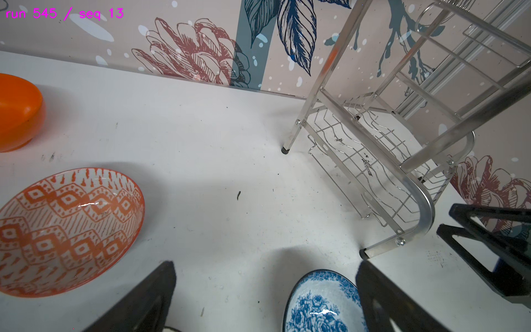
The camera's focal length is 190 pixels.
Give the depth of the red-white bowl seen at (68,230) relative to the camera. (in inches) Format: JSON {"result_in": 8.3}
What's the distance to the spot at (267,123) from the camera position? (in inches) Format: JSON {"result_in": 17.2}
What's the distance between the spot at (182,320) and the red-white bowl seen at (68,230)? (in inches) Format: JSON {"result_in": 6.3}
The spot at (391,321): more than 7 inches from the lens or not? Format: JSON {"result": false}
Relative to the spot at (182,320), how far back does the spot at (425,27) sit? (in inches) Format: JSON {"result_in": 11.7}
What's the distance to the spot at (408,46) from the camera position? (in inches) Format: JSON {"result_in": 21.2}
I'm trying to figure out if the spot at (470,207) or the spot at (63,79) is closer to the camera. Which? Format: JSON {"result": "spot at (470,207)"}
